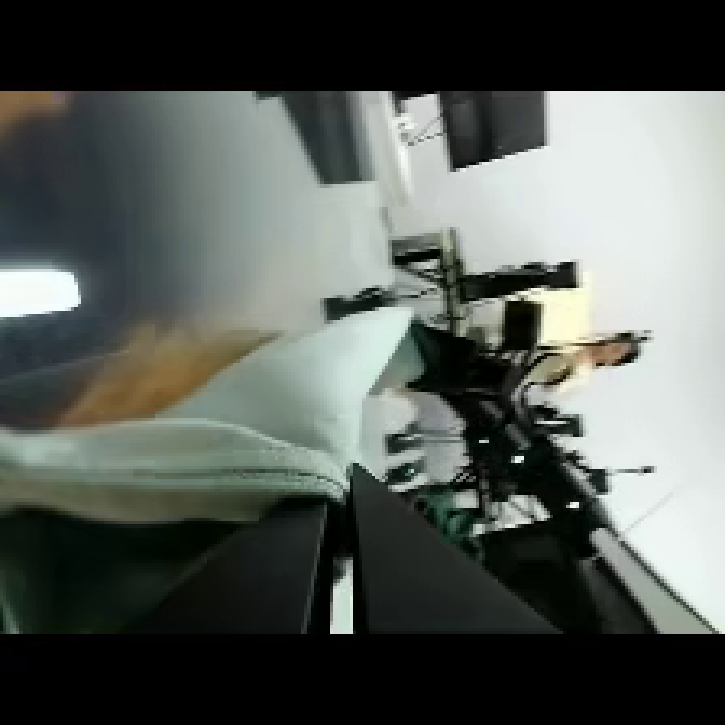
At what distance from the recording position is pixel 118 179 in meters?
0.337

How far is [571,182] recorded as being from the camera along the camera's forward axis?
4027mm

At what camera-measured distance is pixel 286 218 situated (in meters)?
0.591

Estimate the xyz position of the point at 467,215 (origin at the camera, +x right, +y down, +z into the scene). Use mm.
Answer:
(700, -861, 4186)

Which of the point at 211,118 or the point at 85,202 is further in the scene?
the point at 211,118

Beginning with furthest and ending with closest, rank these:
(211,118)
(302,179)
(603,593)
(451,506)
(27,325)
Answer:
1. (603,593)
2. (451,506)
3. (302,179)
4. (211,118)
5. (27,325)

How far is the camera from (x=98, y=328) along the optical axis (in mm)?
305

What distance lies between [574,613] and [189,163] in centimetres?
159.7

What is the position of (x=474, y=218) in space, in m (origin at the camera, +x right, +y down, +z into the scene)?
(0.734, -0.842, 4.180)

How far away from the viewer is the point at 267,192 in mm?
551

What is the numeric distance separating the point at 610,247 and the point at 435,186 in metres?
0.974

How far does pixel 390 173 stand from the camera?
246.6cm

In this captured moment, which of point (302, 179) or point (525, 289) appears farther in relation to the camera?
point (525, 289)

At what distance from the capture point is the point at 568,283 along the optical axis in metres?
2.578

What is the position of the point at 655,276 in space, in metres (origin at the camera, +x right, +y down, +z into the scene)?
(1.656, -0.513, 4.049)

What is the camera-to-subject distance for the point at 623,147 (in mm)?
3922

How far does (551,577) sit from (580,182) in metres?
2.762

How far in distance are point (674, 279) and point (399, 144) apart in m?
2.184

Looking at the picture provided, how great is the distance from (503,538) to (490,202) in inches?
104.17

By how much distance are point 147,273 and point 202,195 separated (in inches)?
3.75

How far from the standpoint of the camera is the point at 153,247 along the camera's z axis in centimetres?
36.3

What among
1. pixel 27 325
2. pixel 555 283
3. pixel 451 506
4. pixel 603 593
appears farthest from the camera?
pixel 555 283
